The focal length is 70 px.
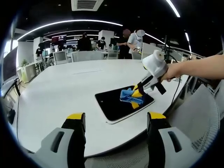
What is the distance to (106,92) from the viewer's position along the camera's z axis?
13.54 inches

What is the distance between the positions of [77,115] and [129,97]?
23.9 cm

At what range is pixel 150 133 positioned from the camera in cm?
7.4

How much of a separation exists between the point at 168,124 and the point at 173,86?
55.4 cm

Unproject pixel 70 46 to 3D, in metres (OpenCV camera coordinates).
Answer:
(-3.465, -2.747, 4.490)

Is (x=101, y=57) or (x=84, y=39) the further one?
(x=84, y=39)

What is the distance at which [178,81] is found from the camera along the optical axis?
0.559m

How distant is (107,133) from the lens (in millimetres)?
165

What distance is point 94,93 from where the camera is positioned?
0.332 m

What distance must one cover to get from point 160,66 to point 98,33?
654.1 centimetres

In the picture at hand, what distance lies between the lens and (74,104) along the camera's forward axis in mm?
247

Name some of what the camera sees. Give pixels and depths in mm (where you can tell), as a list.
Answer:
- mirror [115,103]
- cloth [130,97]: 300 mm

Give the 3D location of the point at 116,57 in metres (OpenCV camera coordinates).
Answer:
(0.059, -1.069, 3.094)

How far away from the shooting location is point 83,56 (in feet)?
3.721

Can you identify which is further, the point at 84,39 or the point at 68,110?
the point at 84,39

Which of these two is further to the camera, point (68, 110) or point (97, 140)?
point (68, 110)

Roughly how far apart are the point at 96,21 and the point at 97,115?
18.466 feet

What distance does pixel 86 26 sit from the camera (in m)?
4.071
